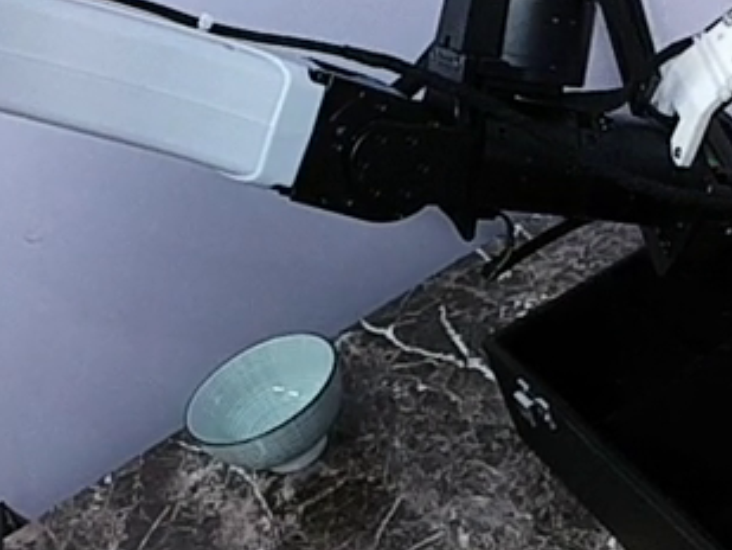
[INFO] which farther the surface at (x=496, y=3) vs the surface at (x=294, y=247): The surface at (x=294, y=247)
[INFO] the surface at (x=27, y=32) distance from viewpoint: 30 cm
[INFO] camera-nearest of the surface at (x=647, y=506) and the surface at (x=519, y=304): The surface at (x=647, y=506)
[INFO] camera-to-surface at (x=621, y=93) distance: 40 cm
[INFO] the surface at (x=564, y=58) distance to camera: 36 cm
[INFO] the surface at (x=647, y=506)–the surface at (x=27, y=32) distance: 31 cm
